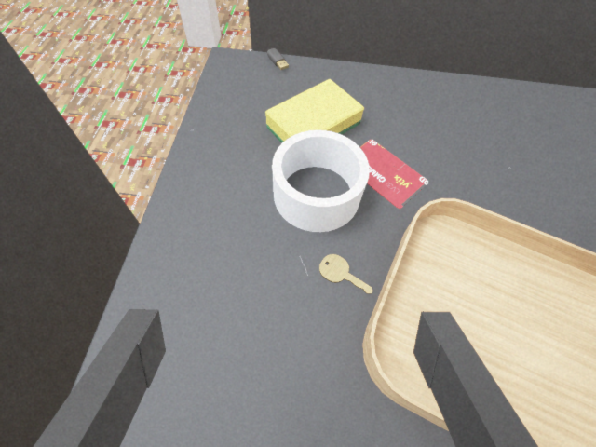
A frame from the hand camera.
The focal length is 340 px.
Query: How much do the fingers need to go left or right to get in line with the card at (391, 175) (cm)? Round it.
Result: right 11
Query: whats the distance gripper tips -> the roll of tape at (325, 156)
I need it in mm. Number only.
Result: 281
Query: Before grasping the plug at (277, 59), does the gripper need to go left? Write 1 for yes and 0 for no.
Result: 1
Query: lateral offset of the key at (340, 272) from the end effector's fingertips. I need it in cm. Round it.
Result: right 4
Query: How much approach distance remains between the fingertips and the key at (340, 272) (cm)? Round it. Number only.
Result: 19
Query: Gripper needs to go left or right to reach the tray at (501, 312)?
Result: right
